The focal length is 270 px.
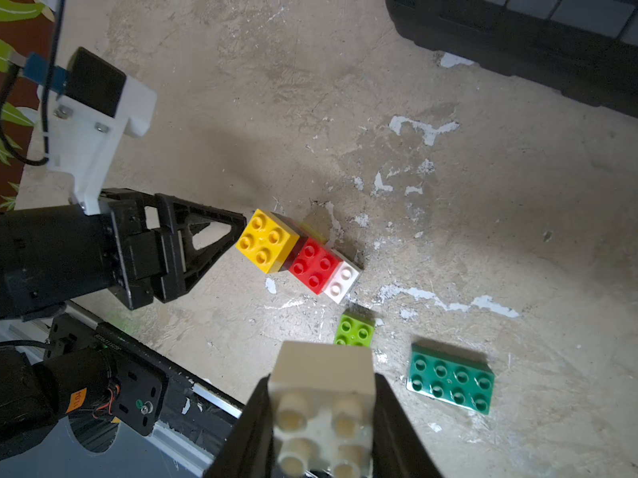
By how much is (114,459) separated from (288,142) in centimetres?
42.5

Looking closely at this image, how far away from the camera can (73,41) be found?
1.282ft

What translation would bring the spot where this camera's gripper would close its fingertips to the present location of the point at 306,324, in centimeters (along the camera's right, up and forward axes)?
(-1.3, -3.2, 18.4)

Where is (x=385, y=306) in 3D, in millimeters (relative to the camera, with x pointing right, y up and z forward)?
(64, -60, 258)

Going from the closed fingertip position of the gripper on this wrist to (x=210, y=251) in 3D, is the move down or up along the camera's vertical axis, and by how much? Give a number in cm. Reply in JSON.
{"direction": "up", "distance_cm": 4.1}

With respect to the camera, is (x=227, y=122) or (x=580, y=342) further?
(x=227, y=122)

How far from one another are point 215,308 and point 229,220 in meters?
0.132

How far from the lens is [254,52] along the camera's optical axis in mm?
306

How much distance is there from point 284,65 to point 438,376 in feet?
1.058

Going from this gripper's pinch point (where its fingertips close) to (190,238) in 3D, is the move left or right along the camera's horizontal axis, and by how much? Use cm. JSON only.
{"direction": "left", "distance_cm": 9.5}

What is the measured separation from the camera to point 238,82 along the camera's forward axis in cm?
31.1

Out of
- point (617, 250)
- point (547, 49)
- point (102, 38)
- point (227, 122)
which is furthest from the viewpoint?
point (102, 38)

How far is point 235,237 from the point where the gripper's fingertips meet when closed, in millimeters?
162

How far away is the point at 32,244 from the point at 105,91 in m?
0.095

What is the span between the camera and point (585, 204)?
0.217 m

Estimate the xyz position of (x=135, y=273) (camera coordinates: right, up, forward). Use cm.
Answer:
(-11.5, -2.0, 16.9)

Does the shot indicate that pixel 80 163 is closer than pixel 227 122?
Yes

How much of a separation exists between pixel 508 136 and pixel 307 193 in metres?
0.188

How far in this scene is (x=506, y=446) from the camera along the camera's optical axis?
22.8 centimetres

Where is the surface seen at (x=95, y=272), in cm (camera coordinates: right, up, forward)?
(-14.1, -2.0, 16.9)

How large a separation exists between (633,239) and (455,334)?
148 millimetres

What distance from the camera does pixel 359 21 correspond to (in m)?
0.273

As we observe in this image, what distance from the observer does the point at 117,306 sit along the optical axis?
1.159ft

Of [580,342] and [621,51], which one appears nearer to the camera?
[621,51]

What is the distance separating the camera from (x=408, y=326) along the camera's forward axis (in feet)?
0.827

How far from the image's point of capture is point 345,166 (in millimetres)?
272

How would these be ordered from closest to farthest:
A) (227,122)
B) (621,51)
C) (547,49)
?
(621,51), (547,49), (227,122)
